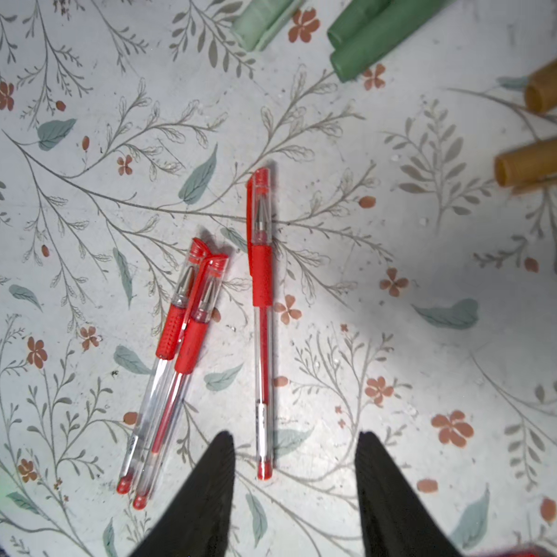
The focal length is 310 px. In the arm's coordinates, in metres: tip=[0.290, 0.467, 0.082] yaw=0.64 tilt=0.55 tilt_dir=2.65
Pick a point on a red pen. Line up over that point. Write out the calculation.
Red pen: pixel (259, 223)
Spot straight below the gripper: (334, 384)
Error right in the image ≈ -0.036 m
Error up in the image ≈ 0.075 m
Image right, in the arm's axes = (cos(yaw), sin(yaw)) = (cos(0.64), sin(0.64)) = (0.802, 0.597)
Image up, in the arm's axes = (-sin(yaw), cos(yaw)) = (-0.597, 0.802)
Move = error right × image right + error up × image up = -0.036 × (0.802, 0.597) + 0.075 × (-0.597, 0.802) = (-0.074, 0.039) m
New position = tip + move = (0.290, 0.467) + (-0.074, 0.039) = (0.216, 0.506) m
Length of the move = √((-0.074)² + 0.039²) = 0.084 m
Lined up to begin with (within 0.02 m)? 0.084 ≥ 0.02, so no
